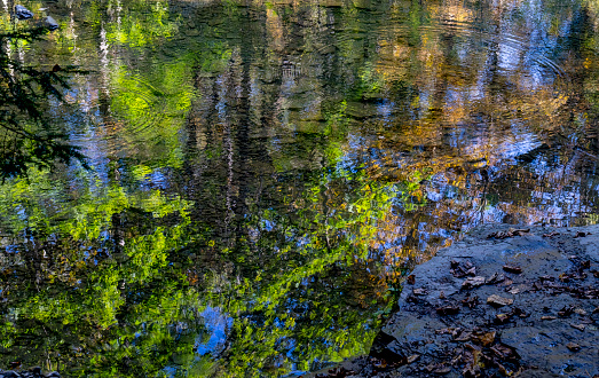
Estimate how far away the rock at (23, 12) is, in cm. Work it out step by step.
Opposite edges: (15, 5), (32, 17)
Actual span ≈ 43.0 cm
Span in the image = √((32 - 15)² + (17 - 5)²) = 21 px
Focal length ≈ 520 px
Depth = focal length × actual span / span in the image = 520 × 43.0 / 21 = 1064.8 cm
